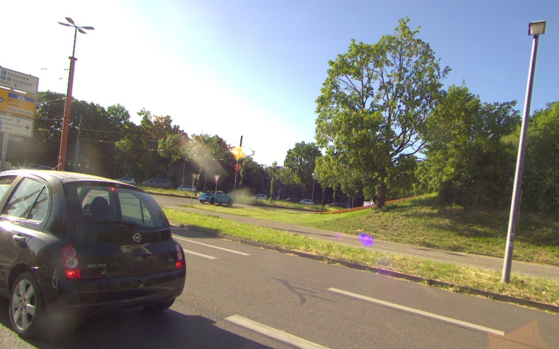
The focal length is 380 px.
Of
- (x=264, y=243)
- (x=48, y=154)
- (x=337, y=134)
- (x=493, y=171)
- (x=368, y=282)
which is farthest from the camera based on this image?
(x=48, y=154)

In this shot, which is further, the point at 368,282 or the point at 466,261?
the point at 466,261

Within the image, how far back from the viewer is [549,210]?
1743cm

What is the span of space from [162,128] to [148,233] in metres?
75.5

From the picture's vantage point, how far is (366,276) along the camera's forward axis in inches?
360

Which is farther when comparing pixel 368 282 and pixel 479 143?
pixel 479 143

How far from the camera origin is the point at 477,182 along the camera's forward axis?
65.8 ft

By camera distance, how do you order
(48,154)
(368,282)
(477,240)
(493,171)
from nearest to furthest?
1. (368,282)
2. (477,240)
3. (493,171)
4. (48,154)

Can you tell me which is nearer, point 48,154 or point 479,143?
point 479,143

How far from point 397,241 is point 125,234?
15395 millimetres

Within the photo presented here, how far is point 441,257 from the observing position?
13.3m

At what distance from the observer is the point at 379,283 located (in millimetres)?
8366

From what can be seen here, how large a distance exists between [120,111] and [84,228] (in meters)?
78.8

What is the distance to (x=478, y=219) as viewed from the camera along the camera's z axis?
18.8m

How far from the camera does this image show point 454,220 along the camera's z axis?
19.3 metres

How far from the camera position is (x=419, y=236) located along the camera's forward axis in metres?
17.9

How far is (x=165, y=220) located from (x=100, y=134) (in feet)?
223

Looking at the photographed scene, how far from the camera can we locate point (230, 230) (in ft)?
47.1

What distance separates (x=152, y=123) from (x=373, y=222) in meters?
64.4

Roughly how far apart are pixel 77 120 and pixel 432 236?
61.7m

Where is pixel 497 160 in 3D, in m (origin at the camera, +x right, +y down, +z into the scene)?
(11.61, -0.71, 19.86)

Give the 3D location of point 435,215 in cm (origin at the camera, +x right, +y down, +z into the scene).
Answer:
(858, 217, 2032)

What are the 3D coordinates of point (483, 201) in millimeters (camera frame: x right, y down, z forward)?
(11014, 1398, 20024)
